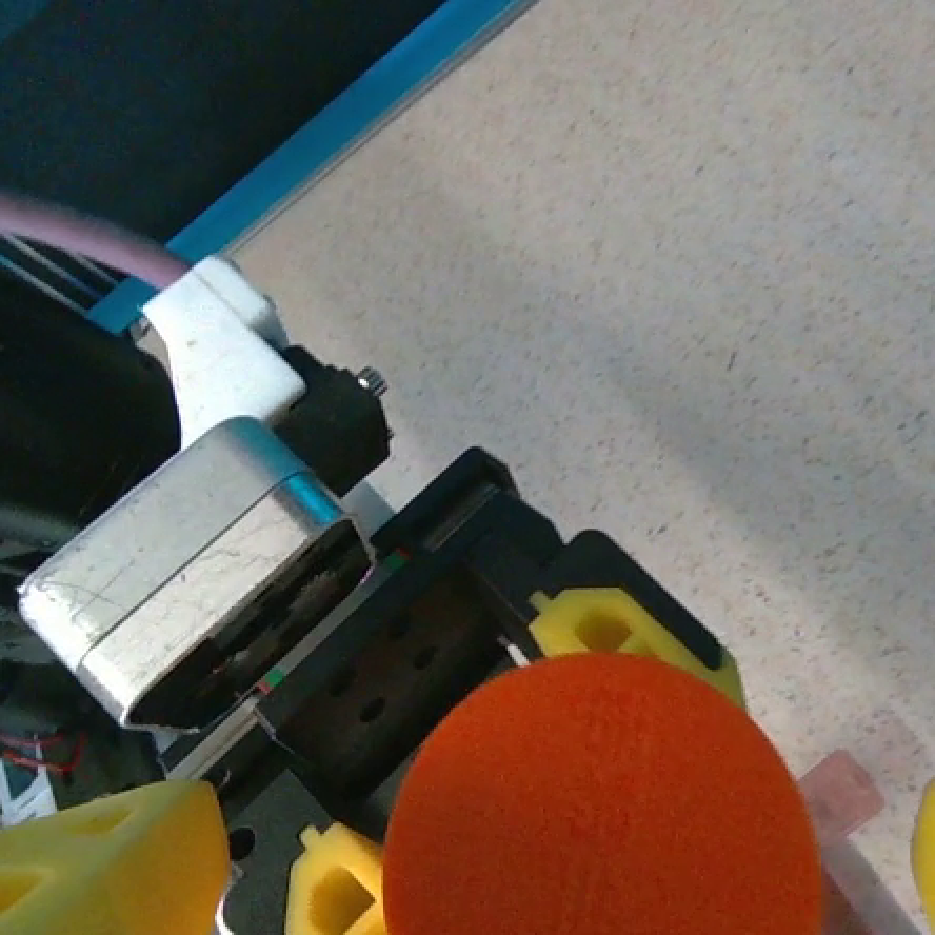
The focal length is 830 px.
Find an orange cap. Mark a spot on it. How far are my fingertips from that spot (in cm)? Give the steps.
Where the fingertips would meet: pixel (567, 820), depth ≈ 9.3 cm
Orange cap: pixel (601, 843), depth ≈ 9.0 cm
Ahead = object depth − fingertip depth = 9.0 − 9.3 = -0.3 cm
Right of the fingertips ≈ 0.4 cm
Down from the fingertips ≈ 0.1 cm
Distance = √(ahead² + right² + down²) = √((-0.3)² + 0.4² + 0.1²) = 0.5 cm
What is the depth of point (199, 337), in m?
0.13
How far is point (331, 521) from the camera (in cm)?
11.6
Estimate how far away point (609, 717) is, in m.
0.10
